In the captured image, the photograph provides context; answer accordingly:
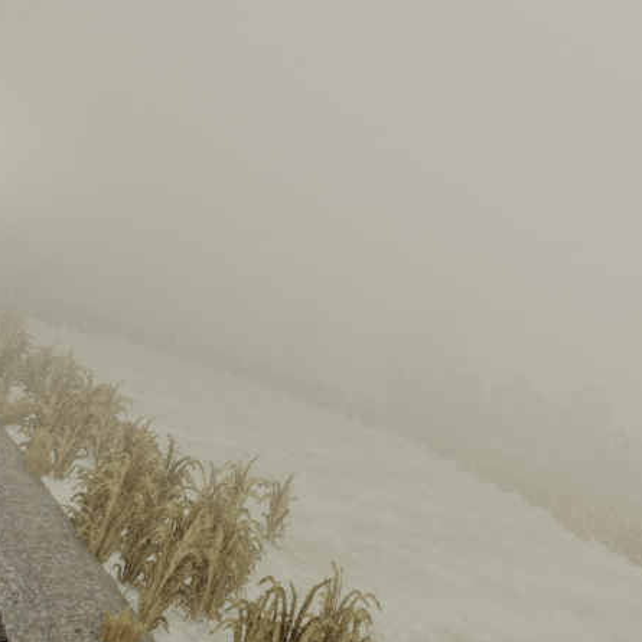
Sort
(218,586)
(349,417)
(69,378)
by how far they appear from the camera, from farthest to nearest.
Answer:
(349,417) > (69,378) > (218,586)

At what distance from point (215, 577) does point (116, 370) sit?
24.0 m

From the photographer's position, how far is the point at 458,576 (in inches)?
468

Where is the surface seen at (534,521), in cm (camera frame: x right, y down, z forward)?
(949, 881, 2068)

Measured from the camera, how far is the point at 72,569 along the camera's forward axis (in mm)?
5794

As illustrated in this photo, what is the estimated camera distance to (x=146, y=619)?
600 centimetres

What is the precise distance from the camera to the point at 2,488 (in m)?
7.20

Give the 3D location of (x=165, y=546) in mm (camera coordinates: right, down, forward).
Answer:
(-1886, 2740, 5973)

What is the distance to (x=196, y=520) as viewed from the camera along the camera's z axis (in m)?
6.33

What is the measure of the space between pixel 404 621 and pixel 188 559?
15.2ft

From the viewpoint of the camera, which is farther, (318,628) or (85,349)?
(85,349)

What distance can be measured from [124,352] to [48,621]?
34533 millimetres

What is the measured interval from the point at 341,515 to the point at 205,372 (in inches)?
1120

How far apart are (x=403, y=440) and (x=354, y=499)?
18.8 m

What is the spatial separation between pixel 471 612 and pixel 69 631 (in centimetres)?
837

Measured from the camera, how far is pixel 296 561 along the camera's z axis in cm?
1012

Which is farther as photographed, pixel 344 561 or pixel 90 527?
pixel 344 561

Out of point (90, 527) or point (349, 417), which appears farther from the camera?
point (349, 417)

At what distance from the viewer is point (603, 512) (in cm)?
2001

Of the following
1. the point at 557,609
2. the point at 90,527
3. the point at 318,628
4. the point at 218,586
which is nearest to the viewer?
the point at 318,628
